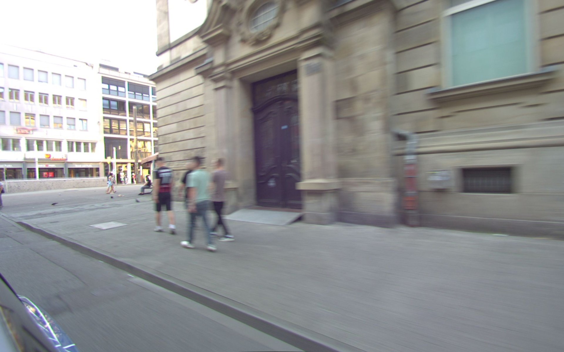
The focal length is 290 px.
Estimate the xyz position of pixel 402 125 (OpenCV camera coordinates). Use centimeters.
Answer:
(285, -110, 670)

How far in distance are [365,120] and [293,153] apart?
2.48 metres

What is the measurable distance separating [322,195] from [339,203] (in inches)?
22.1

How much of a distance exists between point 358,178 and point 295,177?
216cm

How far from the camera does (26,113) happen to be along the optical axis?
139ft

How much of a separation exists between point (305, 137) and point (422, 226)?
327cm

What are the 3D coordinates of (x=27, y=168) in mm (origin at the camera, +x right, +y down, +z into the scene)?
(-36236, -939, 42406)

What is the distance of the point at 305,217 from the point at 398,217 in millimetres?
2138

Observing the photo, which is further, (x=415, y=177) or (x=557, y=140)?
(x=415, y=177)

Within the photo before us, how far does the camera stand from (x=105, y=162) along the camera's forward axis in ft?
163

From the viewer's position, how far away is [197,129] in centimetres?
1327

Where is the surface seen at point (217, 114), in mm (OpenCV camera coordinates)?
(-1875, -1822, 9137)

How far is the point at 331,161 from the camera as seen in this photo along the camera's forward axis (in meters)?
6.86

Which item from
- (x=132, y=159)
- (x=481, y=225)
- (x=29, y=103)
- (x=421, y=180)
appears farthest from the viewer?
(x=132, y=159)

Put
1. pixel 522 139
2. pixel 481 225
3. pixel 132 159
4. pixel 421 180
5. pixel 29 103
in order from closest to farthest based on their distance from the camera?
pixel 522 139 → pixel 481 225 → pixel 421 180 → pixel 29 103 → pixel 132 159

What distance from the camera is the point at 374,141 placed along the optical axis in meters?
6.44

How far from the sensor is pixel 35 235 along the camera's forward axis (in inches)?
340

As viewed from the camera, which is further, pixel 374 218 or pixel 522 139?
pixel 374 218

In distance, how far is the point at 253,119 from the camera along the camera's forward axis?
9279mm

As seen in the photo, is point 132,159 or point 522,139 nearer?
point 522,139

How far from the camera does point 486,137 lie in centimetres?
557

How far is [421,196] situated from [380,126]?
1.69 m

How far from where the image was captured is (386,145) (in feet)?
20.6
